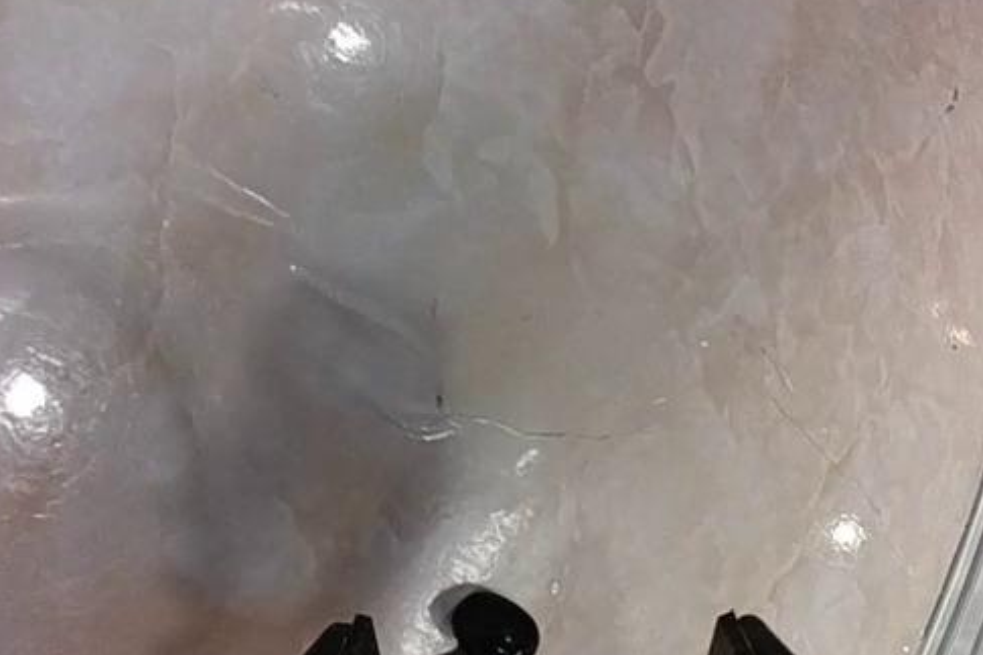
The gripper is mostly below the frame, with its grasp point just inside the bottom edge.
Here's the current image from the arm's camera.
axial distance tip to the black earbud:
0.032m
sideways offset of the black earbud from fingertips:
left by 0.009m
